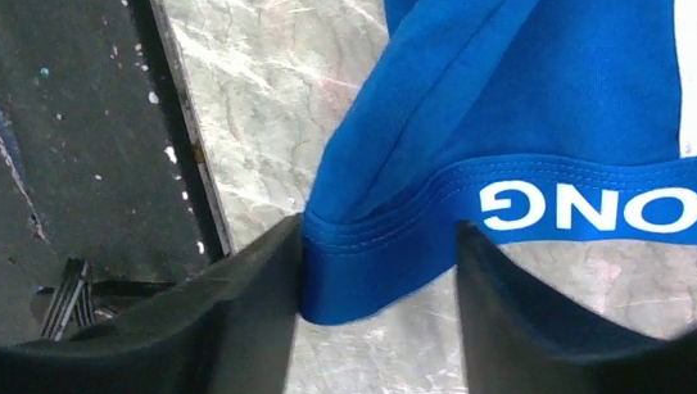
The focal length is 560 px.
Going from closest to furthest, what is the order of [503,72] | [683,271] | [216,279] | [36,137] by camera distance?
[216,279] < [503,72] < [683,271] < [36,137]

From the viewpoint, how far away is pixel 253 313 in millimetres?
103

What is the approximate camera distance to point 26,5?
0.174 metres

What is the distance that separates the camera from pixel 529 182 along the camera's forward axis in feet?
0.518

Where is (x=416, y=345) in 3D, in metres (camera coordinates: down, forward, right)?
(0.057, 0.216, 0.027)

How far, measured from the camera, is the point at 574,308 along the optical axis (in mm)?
83

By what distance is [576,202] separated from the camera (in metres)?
0.158

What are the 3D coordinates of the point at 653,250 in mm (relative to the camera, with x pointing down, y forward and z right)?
(17, 172, 98)

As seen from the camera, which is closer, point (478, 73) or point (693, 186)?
point (478, 73)

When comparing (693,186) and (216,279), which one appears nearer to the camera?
(216,279)

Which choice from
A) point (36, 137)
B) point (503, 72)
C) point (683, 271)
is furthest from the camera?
point (36, 137)

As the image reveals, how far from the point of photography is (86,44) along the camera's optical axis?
177 millimetres

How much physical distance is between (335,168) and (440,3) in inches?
1.69

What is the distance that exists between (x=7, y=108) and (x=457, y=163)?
151 millimetres

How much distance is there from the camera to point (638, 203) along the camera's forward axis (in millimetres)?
151

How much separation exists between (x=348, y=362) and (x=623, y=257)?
0.373ft

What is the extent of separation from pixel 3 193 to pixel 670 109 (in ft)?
0.736

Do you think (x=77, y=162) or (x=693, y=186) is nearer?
(x=693, y=186)

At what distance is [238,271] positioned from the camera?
0.105 m

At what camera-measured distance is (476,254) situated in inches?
4.37

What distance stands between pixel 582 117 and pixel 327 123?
2.97 inches

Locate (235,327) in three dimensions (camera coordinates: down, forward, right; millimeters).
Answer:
(21, 93, -18)

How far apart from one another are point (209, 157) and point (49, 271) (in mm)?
92
